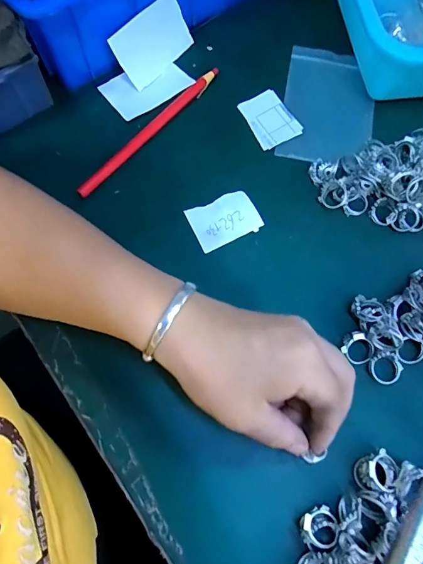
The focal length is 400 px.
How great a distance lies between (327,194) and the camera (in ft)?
1.048

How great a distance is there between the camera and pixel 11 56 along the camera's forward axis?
0.951 feet

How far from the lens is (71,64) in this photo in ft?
1.106

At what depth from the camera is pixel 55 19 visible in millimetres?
287

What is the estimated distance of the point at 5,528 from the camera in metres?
0.179

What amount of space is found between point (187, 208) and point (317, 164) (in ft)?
0.367

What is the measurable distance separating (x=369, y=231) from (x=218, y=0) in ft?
0.855

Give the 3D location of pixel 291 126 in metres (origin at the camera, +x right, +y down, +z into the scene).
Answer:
(0.068, -0.133, 0.341)

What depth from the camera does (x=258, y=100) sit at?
352 millimetres

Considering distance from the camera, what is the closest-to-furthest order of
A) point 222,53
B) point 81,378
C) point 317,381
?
point 317,381, point 81,378, point 222,53

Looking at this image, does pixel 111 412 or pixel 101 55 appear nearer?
pixel 111 412

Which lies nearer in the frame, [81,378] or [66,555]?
[66,555]

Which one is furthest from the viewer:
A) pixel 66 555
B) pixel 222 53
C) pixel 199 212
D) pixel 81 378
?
pixel 222 53

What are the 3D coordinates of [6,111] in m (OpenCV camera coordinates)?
(-0.164, -0.136, 0.319)

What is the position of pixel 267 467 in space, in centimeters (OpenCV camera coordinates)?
(3.6, 11.9, 25.6)

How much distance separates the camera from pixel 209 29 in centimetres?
38.0

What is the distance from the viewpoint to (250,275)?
0.301 m

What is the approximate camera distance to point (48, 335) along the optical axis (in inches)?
11.10

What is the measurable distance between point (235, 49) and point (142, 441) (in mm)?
359

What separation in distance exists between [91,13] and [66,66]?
0.168 feet

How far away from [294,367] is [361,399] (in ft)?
0.314

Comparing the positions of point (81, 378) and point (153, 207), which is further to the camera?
point (153, 207)

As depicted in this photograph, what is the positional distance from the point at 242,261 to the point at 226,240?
21mm
